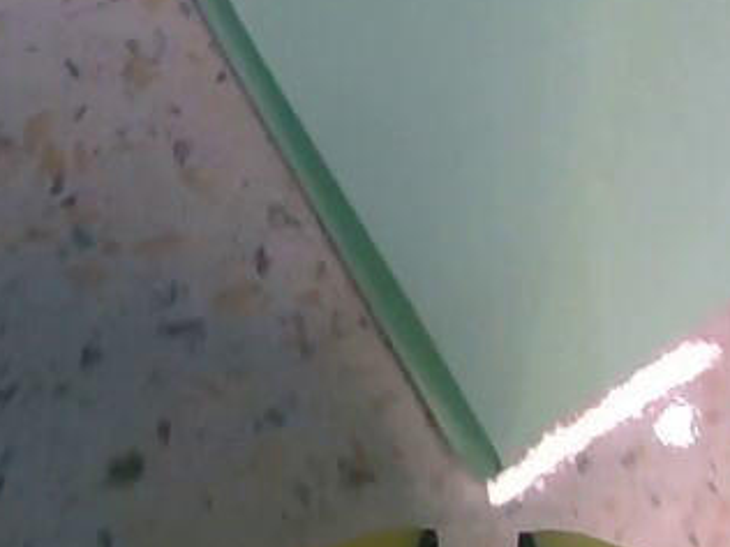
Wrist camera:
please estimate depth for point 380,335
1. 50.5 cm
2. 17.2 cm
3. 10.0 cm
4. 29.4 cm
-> 3
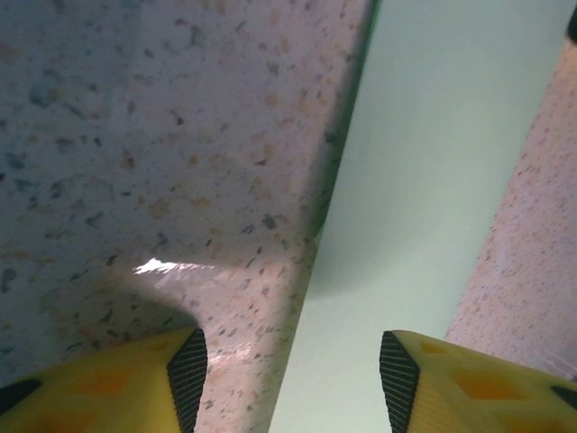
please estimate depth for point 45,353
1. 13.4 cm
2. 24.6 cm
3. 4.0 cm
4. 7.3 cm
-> 4
